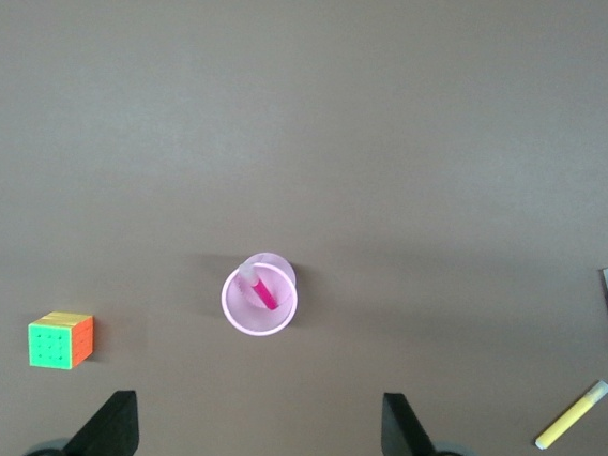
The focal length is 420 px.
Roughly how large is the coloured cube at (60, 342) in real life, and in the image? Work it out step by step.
True size: about 8.2 cm
Edge pixels: (60, 312), (60, 368)
Size in the image = 368 - 312 = 56 px
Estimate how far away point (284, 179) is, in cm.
56.5
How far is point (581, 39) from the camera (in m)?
0.52
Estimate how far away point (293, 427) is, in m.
0.63
